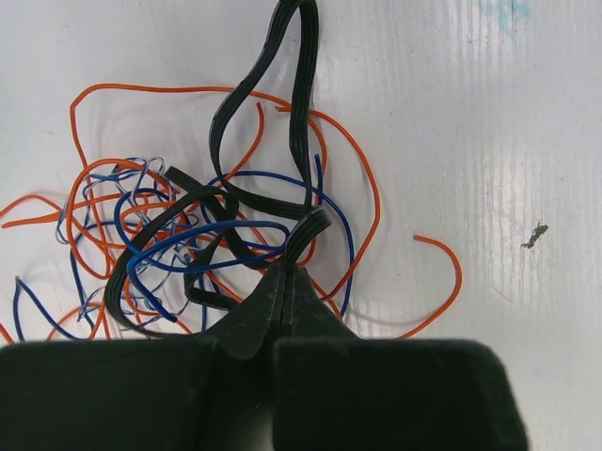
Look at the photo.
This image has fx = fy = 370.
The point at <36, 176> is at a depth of 7.4 in.
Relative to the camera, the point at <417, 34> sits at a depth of 5.4 in.
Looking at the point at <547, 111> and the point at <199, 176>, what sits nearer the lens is the point at <547, 111>.
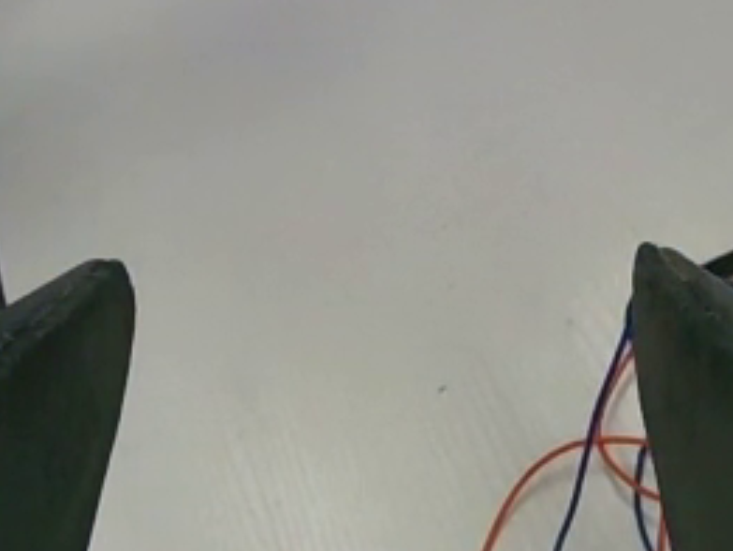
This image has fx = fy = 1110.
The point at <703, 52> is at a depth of 14.7 in.
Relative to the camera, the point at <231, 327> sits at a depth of 15.5 in.
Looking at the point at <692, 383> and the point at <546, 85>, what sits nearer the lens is the point at <692, 383>.
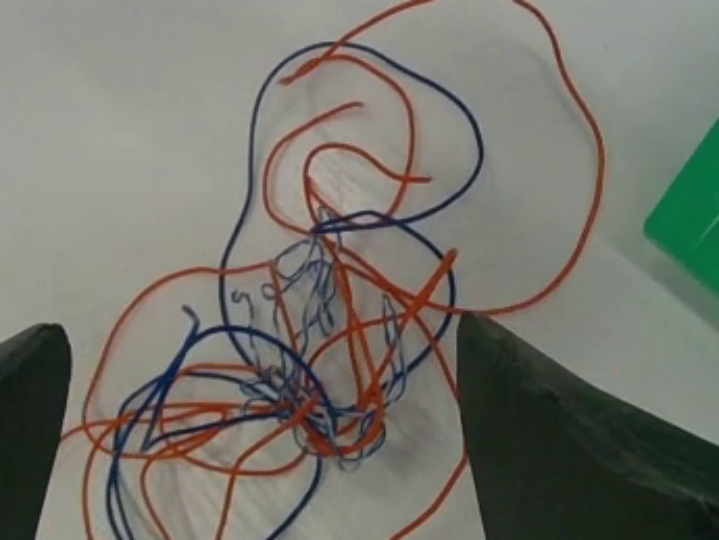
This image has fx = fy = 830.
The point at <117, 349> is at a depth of 12.5 in.
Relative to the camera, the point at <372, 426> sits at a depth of 10.2 in.
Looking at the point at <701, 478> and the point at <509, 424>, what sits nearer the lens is the point at <701, 478>.
